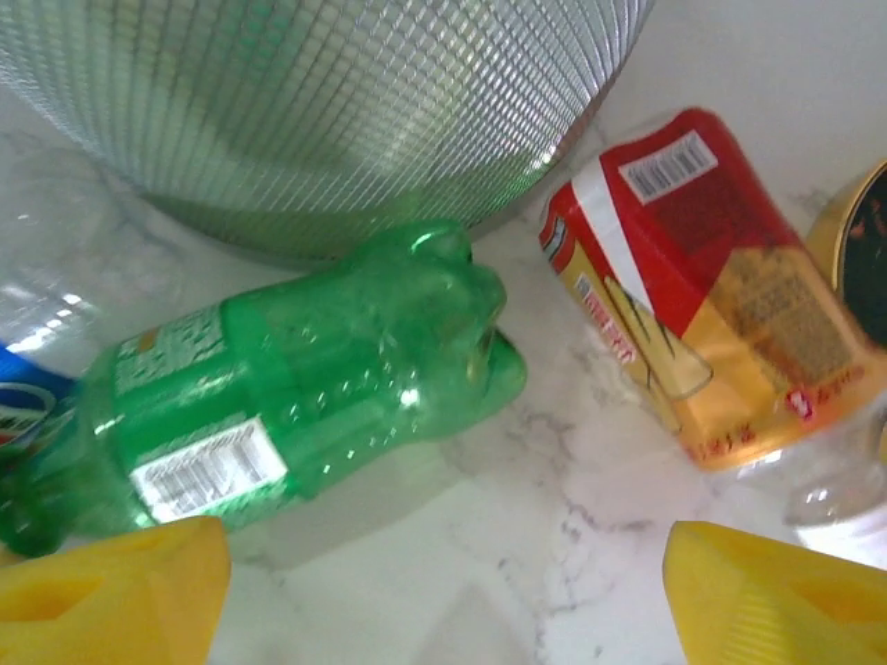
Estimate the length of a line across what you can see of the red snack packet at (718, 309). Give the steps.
Actual size ≈ 8.7 cm
Endpoints: (607, 151), (807, 435)
Size in pixels = √((807 - 607)² + (435 - 151)²) = 347 px
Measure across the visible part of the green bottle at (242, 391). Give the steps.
Actual size ≈ 5.5 cm
Endpoints: (208, 307), (289, 503)
Size in pixels = √((289 - 208)² + (503 - 307)²) = 212 px
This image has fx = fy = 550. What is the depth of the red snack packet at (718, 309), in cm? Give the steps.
Distance = focal length × actual size / size in pixels = 550 × 8.7 / 347 = 13.8 cm
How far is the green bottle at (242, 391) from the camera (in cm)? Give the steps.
Distance = focal length × actual size / size in pixels = 550 × 5.5 / 212 = 14.3 cm
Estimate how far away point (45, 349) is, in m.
0.150
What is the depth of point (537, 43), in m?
0.117
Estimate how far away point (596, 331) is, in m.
0.193
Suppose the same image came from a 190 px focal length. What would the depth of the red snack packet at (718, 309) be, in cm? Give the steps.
Distance = focal length × actual size / size in pixels = 190 × 8.7 / 347 = 4.8 cm
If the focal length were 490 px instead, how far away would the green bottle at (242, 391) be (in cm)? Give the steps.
Distance = focal length × actual size / size in pixels = 490 × 5.5 / 212 = 12.7 cm
